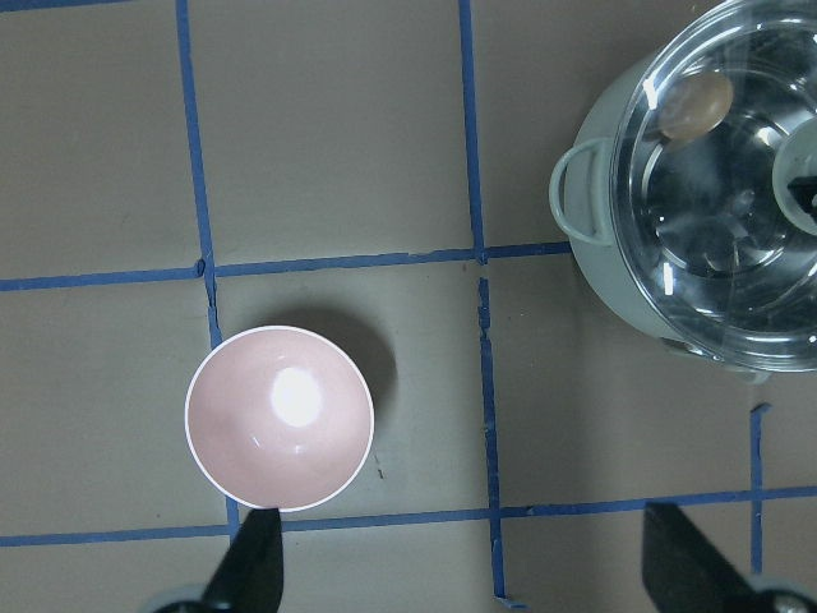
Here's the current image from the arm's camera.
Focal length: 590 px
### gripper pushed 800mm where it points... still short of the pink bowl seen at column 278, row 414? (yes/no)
no

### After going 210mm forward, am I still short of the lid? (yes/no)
yes

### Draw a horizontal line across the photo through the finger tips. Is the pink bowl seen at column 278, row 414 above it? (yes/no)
Yes.

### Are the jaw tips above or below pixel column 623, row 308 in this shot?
The jaw tips appear below pixel column 623, row 308 in the shot.

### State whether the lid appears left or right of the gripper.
Right!

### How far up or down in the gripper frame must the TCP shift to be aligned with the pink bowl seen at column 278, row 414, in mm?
The gripper's vertical error to the pink bowl seen at column 278, row 414, expressed in its own frame, is 78mm down.

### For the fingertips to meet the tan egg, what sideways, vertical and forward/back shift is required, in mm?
Go 193mm to the right, 176mm up and 294mm forward.

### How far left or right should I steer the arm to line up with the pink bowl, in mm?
134mm to the left.

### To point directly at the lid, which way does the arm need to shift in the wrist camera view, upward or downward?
Should be up.

